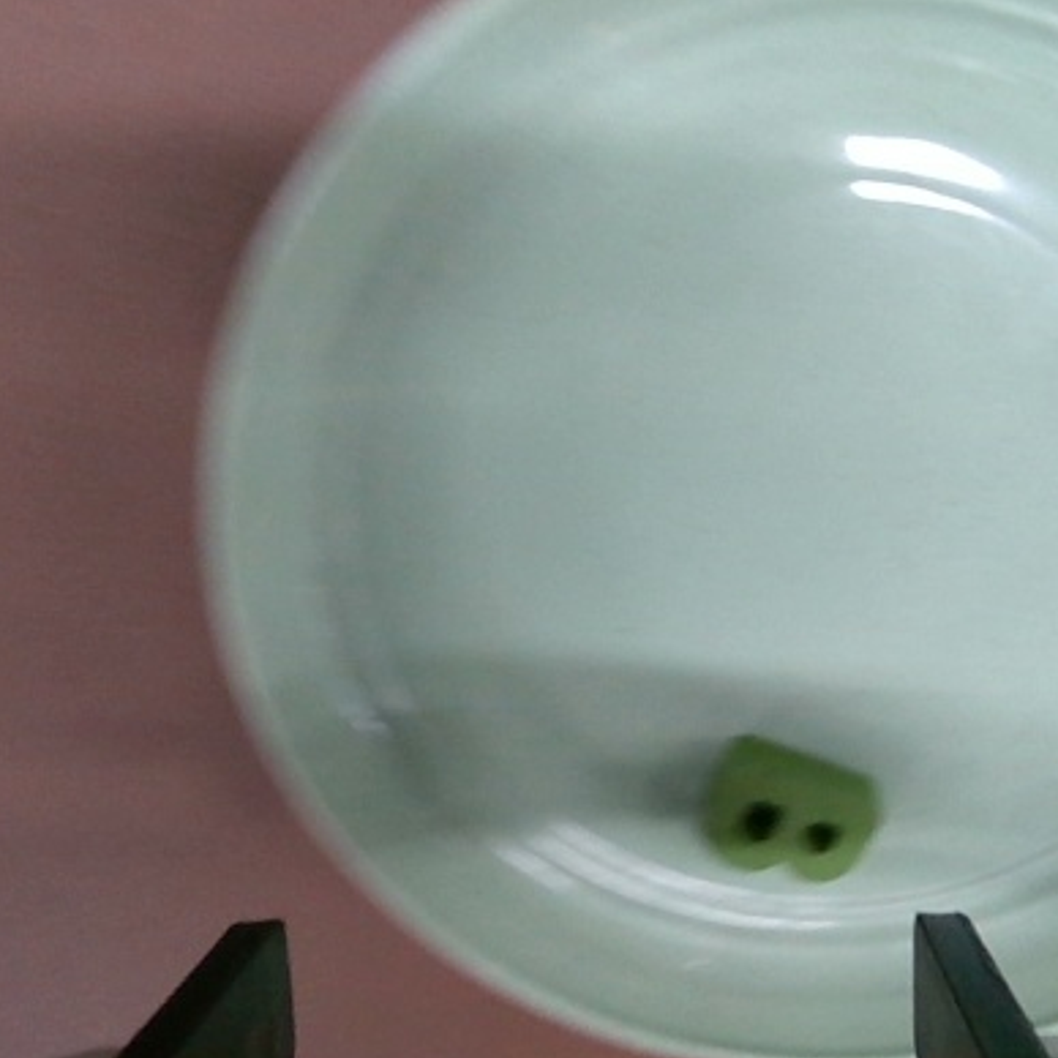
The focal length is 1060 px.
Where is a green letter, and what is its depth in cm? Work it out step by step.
Position in the image: (792, 808)
Opposite edges: (709, 788), (869, 844)
Size in the image = sqrt((869 - 709)^2 + (844 - 788)^2) = 170 px
Real size: about 3.2 cm
Distance from the camera = focal length * real size / size in the image = 1060 * 3.2 / 170 = 20.0 cm
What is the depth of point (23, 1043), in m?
0.242
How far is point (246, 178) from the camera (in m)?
0.169
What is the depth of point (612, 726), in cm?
19.9
